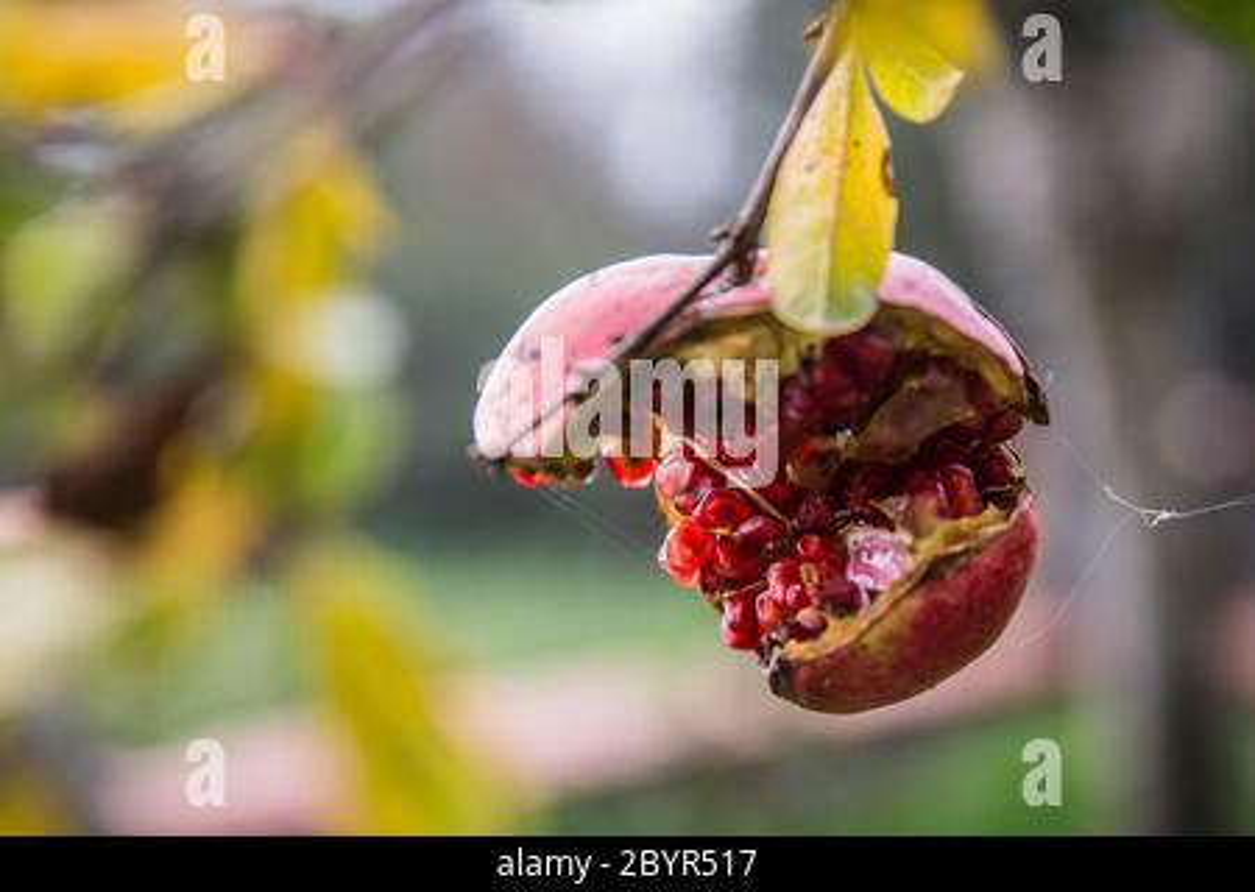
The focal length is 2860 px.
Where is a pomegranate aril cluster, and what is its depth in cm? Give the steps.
Location: (824, 500)
Endpoints: (684, 586), (991, 394)
Span in pixels = sqrt((991 - 684)**2 + (586 - 394)**2) = 362 px
True span ~ 5.4 cm
Depth = focal length * true span / span in pixels = 2860 * 5.4 / 362 = 42.7 cm
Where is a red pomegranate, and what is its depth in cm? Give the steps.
Location: (843, 483)
Endpoints: (520, 333), (1027, 578)
Span in pixels = sqrt((1027 - 520)**2 + (578 - 333)**2) = 563 px
True span ~ 8.0 cm
Depth = focal length * true span / span in pixels = 2860 * 8.0 / 563 = 40.6 cm
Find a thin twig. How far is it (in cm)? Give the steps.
Location: (726, 235)
Endpoints: (497, 464), (838, 18)
Span in pixels = sqrt((838 - 497)**2 + (464 - 18)**2) = 561 px
True span ~ 7.6 cm
Depth = focal length * true span / span in pixels = 2860 * 7.6 / 561 = 38.7 cm
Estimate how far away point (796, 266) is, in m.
0.380
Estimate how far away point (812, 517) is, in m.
0.427
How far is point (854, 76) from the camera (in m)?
0.403
